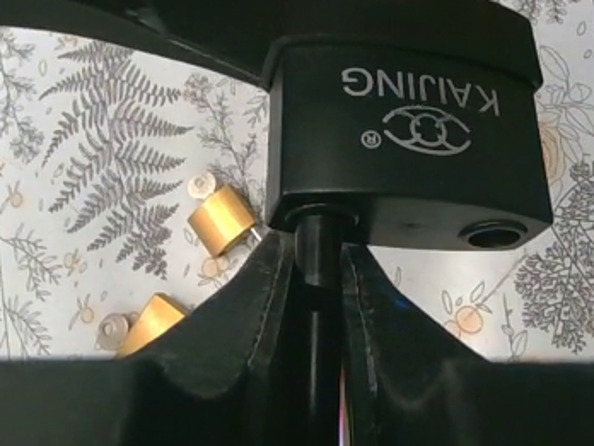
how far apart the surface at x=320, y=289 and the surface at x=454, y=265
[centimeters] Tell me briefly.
The distance from the surface at x=320, y=289 to the surface at x=454, y=265 is 21.2 cm.

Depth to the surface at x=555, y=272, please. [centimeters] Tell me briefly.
The distance between the lens and the surface at x=555, y=272 is 29.6 cm.

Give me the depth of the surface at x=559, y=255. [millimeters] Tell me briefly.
The depth of the surface at x=559, y=255 is 296 mm.

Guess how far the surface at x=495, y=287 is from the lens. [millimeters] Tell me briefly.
The surface at x=495, y=287 lies at roughly 304 mm from the camera.

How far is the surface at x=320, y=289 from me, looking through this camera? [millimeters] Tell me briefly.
In camera coordinates, the surface at x=320, y=289 has a depth of 111 mm.

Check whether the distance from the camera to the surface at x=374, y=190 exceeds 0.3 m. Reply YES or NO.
NO

